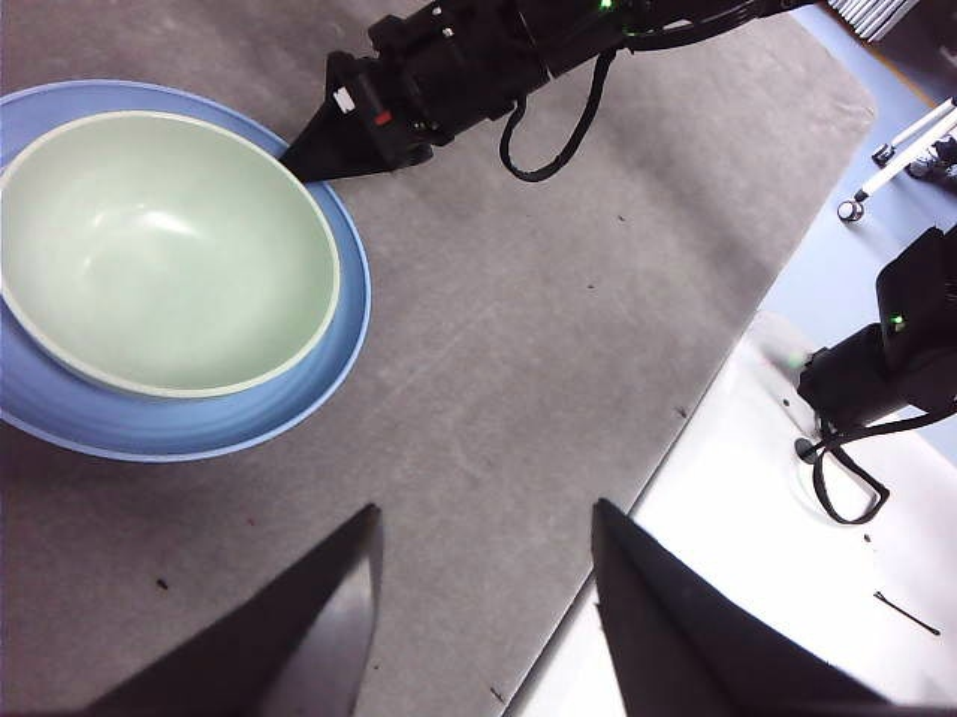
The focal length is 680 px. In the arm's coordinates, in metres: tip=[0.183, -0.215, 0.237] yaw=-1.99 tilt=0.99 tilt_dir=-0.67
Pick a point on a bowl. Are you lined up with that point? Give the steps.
Bowl: pixel (171, 260)
Going straight down, the gripper lands at: (313, 691)
Error right in the image: about -0.099 m
Error up in the image: about 0.179 m
Image right, in the arm's axes = (cos(yaw), sin(yaw)) = (cos(-1.99), sin(-1.99)) = (-0.407, -0.913)
Image up, in the arm's axes = (-sin(yaw), cos(yaw)) = (0.913, -0.407)
Move = error right * image right + error up * image up = -0.099 * (-0.407, -0.913) + 0.179 * (0.913, -0.407) = (0.204, 0.018) m
New position = tip + move = (0.183, -0.215) + (0.204, 0.018) = (0.387, -0.197) m
Distance to move = sqrt(0.204^2 + 0.018^2) = 0.205 m
Lined up (within 0.02 m)? 0.205 >= 0.02, so no
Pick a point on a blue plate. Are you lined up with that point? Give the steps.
Blue plate: pixel (68, 411)
Going straight down, the gripper lands at: (313, 691)
Error right in the image: about -0.114 m
Error up in the image: about 0.088 m
Image right, in the arm's axes = (cos(yaw), sin(yaw)) = (cos(-1.99), sin(-1.99)) = (-0.407, -0.913)
Image up, in the arm's axes = (-sin(yaw), cos(yaw)) = (0.913, -0.407)
Move = error right * image right + error up * image up = -0.114 * (-0.407, -0.913) + 0.088 * (0.913, -0.407) = (0.127, 0.068) m
New position = tip + move = (0.183, -0.215) + (0.127, 0.068) = (0.310, -0.147) m
Distance to move = sqrt(0.127^2 + 0.068^2) = 0.144 m
Lined up (within 0.02 m)? 0.144 >= 0.02, so no
